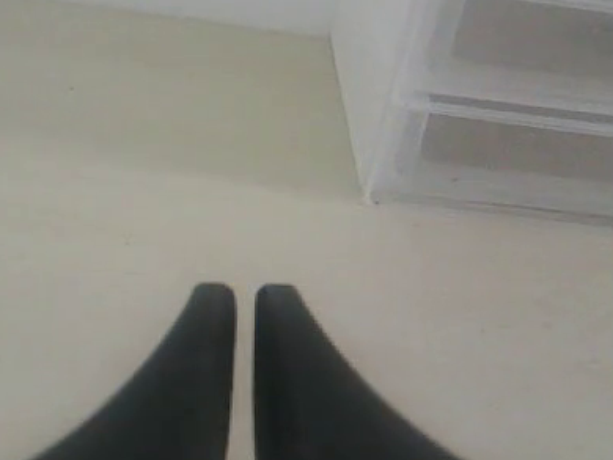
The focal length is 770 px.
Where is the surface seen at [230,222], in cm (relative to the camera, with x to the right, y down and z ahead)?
(-4.6, -0.5, 46.3)

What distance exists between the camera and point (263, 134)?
54.6 cm

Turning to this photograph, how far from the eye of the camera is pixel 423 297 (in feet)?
1.459

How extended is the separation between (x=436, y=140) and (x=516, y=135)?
1.91 inches

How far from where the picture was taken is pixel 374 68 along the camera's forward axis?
496 millimetres

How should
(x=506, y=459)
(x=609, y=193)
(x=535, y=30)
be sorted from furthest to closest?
1. (x=609, y=193)
2. (x=535, y=30)
3. (x=506, y=459)

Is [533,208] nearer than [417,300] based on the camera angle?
No

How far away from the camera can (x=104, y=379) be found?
0.360m

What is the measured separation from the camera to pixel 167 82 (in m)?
0.578

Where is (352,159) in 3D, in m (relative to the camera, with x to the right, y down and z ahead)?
(0.032, -0.049, 0.540)

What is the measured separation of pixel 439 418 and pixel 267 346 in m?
0.302

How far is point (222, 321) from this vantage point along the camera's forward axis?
0.101 m

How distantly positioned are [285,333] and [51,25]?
59.1 cm

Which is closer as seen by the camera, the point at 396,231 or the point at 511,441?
the point at 511,441

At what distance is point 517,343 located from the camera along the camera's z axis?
43.1cm

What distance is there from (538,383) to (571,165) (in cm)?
15.6

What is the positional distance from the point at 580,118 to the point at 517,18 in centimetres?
7.9

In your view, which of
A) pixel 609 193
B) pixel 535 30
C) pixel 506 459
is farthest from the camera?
pixel 609 193

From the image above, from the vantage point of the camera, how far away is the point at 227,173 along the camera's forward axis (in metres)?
0.501

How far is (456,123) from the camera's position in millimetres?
474

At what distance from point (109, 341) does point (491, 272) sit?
0.229m

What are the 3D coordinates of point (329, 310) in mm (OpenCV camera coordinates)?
(12, 43, 422)

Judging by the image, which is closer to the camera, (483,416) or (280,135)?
(483,416)
